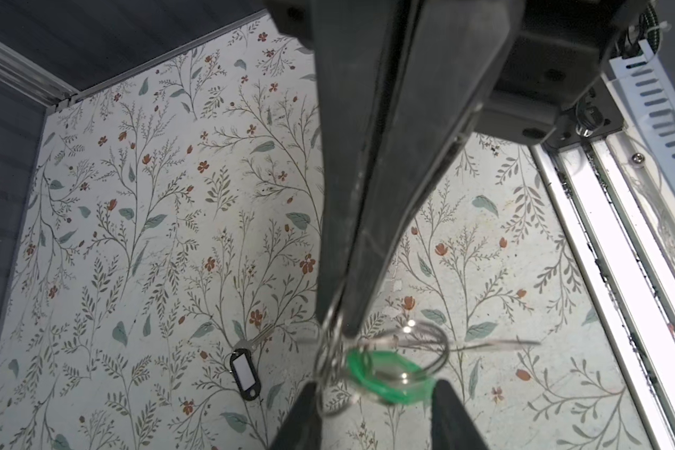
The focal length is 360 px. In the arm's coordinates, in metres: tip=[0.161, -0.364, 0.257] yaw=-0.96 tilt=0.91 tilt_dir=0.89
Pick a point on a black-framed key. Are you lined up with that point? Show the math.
Black-framed key: pixel (243, 372)
Going straight down, the gripper lands at: (464, 371)
Gap right in the image ≈ -0.217 m
Gap up in the image ≈ -0.002 m
Image right, in the arm's axes = (cos(yaw), sin(yaw)) = (cos(-0.96), sin(-0.96)) = (0.574, -0.819)
Image up, in the arm's axes = (-sin(yaw), cos(yaw)) = (0.819, 0.574)
Move = gap right × image right + gap up × image up = -0.217 × (0.574, -0.819) + (-0.002) × (0.819, 0.574) = (-0.126, 0.177) m
New position = tip + move = (0.161, -0.364) + (-0.126, 0.177) = (0.035, -0.187) m
Distance to move = √((-0.126)² + 0.177²) = 0.217 m
Lined up (within 0.02 m)? 0.217 ≥ 0.02, so no
